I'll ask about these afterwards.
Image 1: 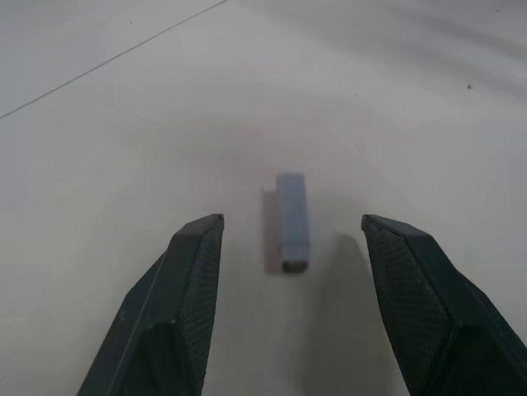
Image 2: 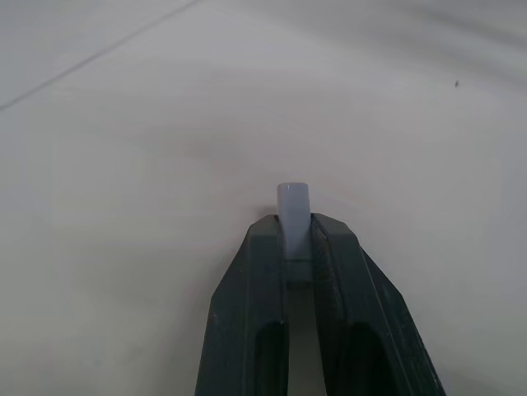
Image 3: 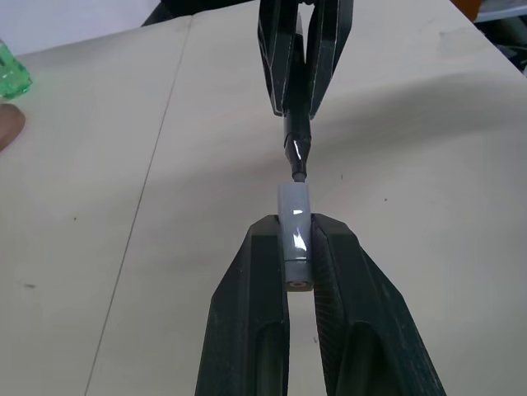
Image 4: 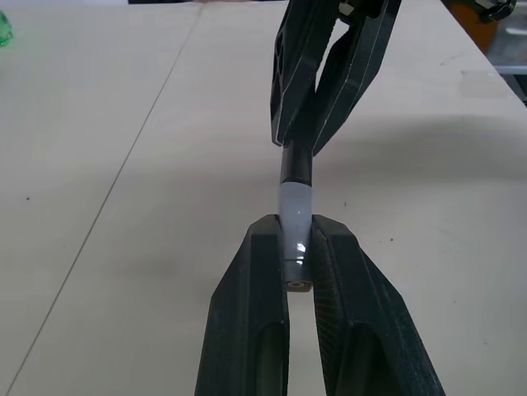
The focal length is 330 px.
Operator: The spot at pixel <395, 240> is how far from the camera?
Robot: Approximately 21.7 cm
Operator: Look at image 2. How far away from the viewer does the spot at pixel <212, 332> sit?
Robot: Approximately 6.0 cm
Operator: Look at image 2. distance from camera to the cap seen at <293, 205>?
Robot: Approximately 9.2 cm
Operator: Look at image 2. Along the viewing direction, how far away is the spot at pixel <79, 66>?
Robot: Approximately 15.6 cm
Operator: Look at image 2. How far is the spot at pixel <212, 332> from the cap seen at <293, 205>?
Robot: Approximately 4.4 cm
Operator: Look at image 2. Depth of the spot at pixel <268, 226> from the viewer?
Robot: Approximately 8.4 cm
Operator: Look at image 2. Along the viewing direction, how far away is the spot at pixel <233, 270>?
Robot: Approximately 7.0 cm
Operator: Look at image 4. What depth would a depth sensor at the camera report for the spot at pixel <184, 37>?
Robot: Approximately 46.1 cm
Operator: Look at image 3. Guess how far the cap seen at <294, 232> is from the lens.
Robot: Approximately 9.2 cm
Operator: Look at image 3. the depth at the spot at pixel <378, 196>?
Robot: Approximately 24.5 cm
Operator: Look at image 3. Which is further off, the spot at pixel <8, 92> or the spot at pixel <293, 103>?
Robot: The spot at pixel <8, 92>
